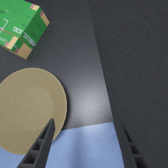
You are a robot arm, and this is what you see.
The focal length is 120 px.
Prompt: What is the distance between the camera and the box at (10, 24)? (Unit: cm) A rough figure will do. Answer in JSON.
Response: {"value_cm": 23}

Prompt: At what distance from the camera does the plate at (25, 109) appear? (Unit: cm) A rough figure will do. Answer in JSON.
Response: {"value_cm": 23}

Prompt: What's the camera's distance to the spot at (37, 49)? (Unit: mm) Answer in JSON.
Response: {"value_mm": 260}

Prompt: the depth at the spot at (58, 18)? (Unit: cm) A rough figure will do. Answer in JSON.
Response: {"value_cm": 27}

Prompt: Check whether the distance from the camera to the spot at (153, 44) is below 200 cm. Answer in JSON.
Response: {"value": true}

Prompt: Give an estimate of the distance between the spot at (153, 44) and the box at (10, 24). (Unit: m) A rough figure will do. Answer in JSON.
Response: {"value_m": 1.12}

